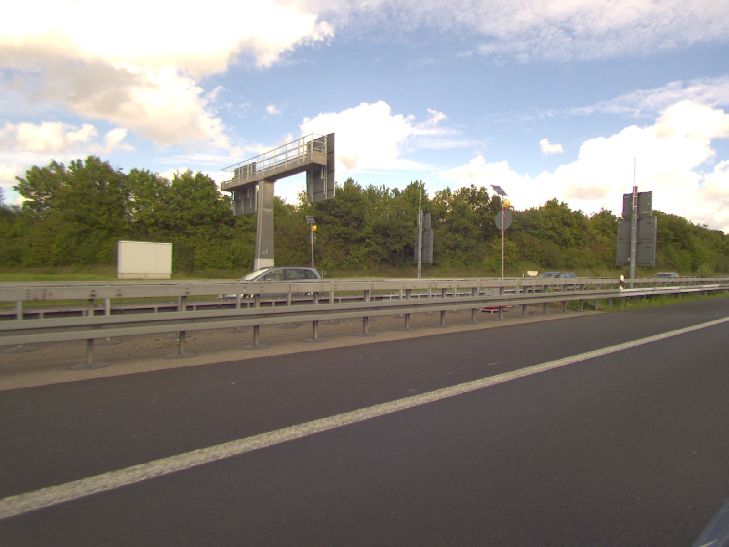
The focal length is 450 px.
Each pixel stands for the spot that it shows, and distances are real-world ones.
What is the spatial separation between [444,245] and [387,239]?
9167 mm

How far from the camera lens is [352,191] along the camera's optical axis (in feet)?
175

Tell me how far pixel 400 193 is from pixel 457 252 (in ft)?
36.4

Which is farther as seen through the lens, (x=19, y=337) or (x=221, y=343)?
(x=221, y=343)

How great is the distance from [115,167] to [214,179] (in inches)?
391

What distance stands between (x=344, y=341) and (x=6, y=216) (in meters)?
46.0

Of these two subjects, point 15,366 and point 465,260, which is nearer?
point 15,366

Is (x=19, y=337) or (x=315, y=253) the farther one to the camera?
(x=315, y=253)

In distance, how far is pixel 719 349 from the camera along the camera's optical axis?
27.6 ft

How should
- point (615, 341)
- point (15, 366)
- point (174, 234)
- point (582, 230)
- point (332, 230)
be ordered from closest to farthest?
point (15, 366) < point (615, 341) < point (174, 234) < point (332, 230) < point (582, 230)

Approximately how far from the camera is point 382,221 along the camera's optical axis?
52.7 metres

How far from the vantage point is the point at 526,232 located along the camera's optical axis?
67.7 meters

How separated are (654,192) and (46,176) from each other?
52.8 meters

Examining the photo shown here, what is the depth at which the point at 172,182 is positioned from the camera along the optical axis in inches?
1874

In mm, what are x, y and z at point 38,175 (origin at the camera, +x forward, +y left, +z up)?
(43834, 30500, 8884)

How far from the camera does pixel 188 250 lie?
153 feet

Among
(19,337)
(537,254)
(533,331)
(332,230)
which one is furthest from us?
(537,254)

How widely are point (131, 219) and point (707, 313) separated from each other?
54716mm

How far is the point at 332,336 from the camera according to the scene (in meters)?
9.88

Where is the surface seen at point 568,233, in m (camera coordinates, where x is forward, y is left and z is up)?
(72.06, -33.30, 6.21)

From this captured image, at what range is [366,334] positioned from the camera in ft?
33.3

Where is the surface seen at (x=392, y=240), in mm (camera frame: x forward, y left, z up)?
(53240, -3385, 3777)

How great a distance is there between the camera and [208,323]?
303 inches
